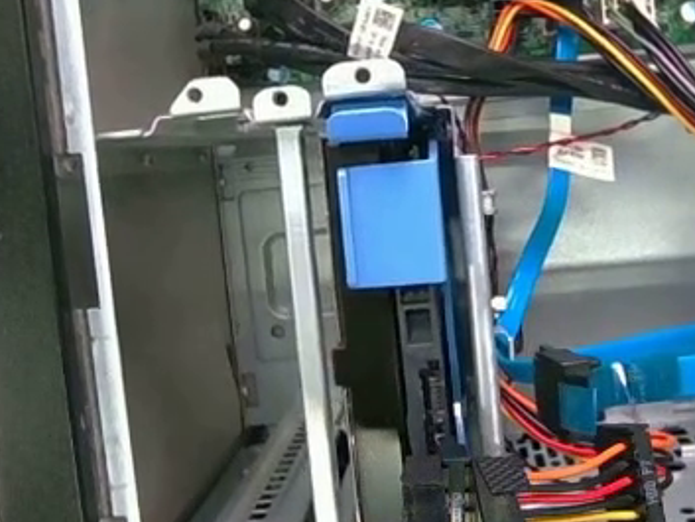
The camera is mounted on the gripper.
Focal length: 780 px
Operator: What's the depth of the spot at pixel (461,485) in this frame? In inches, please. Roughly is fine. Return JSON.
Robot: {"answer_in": 6}
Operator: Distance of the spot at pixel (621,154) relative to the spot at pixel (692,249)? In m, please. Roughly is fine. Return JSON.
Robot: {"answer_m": 0.05}
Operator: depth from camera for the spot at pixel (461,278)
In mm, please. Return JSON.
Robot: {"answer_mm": 176}
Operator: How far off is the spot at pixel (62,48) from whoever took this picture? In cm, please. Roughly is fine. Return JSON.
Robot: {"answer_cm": 16}
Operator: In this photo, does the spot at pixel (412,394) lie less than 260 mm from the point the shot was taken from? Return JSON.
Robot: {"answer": true}
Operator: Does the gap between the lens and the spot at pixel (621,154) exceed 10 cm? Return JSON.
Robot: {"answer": true}
